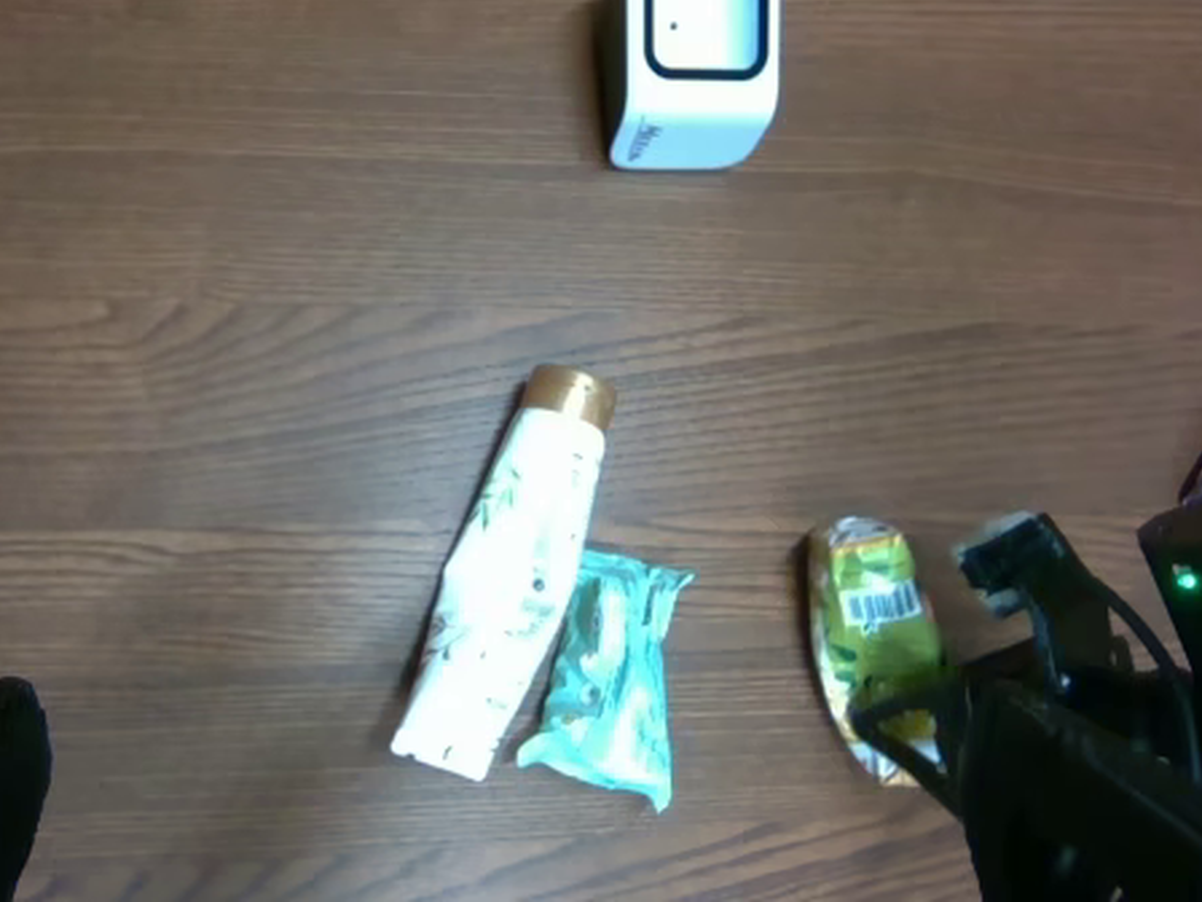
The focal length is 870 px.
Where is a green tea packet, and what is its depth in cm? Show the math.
Location: (602, 742)
Edges: (592, 783), (661, 568)
Apparent span = √((661 - 592)² + (783 - 568)²) = 226 px
Actual span ≈ 11.4 cm
Distance from the camera = focal length × actual span / apparent span = 870 × 11.4 / 226 = 43.9 cm
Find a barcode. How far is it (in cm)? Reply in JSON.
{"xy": [889, 605], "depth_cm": 44.1}
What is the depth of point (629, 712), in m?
0.429
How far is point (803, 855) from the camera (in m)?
0.465
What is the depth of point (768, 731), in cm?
47.5
